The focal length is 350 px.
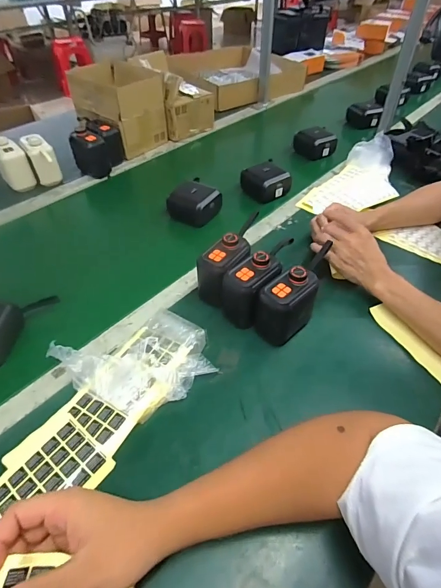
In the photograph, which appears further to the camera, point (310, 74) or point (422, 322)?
point (310, 74)

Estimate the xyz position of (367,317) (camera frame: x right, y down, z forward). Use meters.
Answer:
(0.232, 0.037, 0.539)

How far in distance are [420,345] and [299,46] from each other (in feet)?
4.863

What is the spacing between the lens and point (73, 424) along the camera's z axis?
1.368ft

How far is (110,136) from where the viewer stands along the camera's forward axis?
0.837m

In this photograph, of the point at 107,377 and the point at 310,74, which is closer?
the point at 107,377

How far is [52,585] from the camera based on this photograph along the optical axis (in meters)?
0.270

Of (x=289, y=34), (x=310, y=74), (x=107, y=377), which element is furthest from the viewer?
(x=289, y=34)

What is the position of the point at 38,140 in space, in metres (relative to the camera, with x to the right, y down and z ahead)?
(-0.408, -0.346, 0.786)

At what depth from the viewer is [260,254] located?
500 millimetres

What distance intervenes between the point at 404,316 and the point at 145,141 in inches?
30.33

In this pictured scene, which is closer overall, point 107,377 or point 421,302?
point 107,377

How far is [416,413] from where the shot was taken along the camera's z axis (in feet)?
1.567

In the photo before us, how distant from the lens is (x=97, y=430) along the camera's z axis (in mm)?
418

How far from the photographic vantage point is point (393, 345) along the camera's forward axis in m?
0.512

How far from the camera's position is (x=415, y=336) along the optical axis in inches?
19.82

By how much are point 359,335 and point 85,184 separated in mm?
712

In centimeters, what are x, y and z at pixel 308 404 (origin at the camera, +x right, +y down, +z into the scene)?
(12.5, 15.7, 48.9)

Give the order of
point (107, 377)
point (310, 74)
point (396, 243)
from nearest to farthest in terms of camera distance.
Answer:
1. point (107, 377)
2. point (396, 243)
3. point (310, 74)

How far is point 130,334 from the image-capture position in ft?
1.633

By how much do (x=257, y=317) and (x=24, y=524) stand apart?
0.345 meters

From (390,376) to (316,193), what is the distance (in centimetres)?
43.9

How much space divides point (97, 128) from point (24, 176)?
0.206 meters
